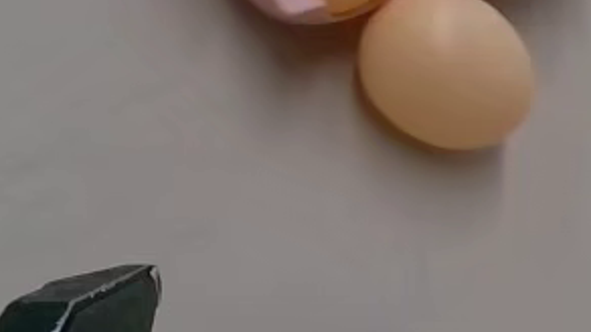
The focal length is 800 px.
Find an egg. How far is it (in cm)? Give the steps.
Position in the image: (446, 69)
Opposite edges: (384, 8), (509, 133)
Span in pixels = sqrt((509 - 384)^2 + (133 - 8)^2) = 177 px
True span ≈ 4.4 cm
Depth = focal length * true span / span in pixels = 800 * 4.4 / 177 = 19.9 cm
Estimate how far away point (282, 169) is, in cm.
19.6
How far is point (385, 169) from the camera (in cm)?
20.8
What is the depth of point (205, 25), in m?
0.21
